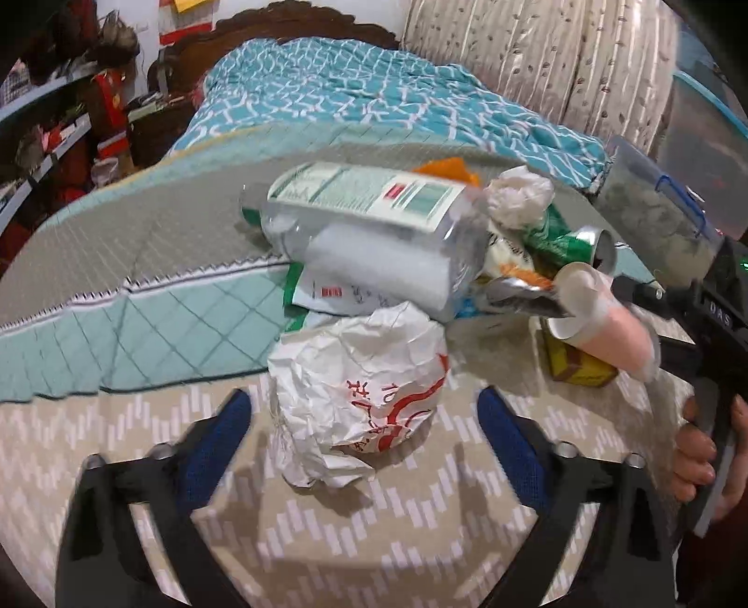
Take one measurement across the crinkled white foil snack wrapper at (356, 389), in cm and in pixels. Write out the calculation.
Real size ≈ 5.3 cm
Edge pixels: (339, 320), (373, 452)
Size in the image = sqrt((373 - 339)^2 + (452 - 320)^2) = 136 px
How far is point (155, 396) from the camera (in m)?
0.13
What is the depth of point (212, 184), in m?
0.29
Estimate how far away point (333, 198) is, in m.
0.14
